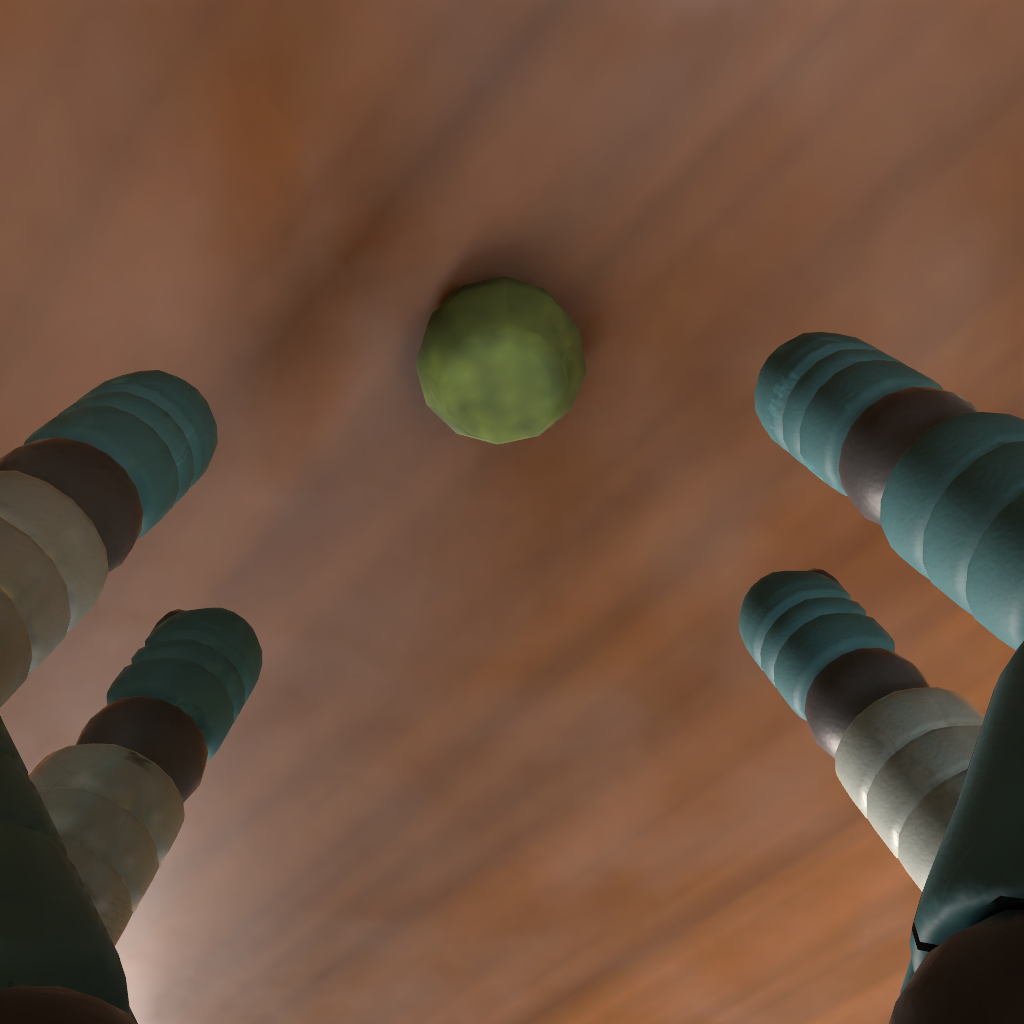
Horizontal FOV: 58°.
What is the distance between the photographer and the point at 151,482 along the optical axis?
0.102m

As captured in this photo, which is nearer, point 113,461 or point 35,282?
point 113,461

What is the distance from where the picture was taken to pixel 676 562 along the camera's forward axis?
195 mm

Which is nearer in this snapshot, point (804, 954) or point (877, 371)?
point (877, 371)

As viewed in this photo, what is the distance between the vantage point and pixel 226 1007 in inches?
10.70

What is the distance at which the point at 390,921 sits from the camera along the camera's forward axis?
25.5 cm

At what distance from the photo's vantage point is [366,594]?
195 mm

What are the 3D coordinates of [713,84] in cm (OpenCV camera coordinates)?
(3.2, -6.8, 14.6)

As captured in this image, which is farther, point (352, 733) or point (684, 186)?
point (352, 733)

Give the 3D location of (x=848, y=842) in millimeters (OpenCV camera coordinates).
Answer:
(91, 89, 247)

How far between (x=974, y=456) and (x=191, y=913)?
23.7cm

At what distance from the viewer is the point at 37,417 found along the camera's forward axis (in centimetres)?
17.0

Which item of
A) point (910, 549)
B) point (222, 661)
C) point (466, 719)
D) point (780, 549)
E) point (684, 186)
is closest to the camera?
point (910, 549)

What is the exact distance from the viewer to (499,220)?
0.511 ft

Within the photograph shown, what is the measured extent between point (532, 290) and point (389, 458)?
0.149 feet

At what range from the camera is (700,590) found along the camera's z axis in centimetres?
19.9

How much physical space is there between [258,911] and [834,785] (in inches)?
6.18

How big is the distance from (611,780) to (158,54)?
0.182m

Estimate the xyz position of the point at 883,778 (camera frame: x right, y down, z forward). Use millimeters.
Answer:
(43, 31, 106)

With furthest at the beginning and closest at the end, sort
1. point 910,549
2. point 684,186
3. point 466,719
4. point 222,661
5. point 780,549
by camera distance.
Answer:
point 466,719 > point 780,549 > point 684,186 > point 222,661 > point 910,549

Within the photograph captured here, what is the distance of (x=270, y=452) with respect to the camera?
0.579ft

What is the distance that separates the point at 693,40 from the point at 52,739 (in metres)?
0.197

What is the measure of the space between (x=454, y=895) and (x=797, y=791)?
0.096 m
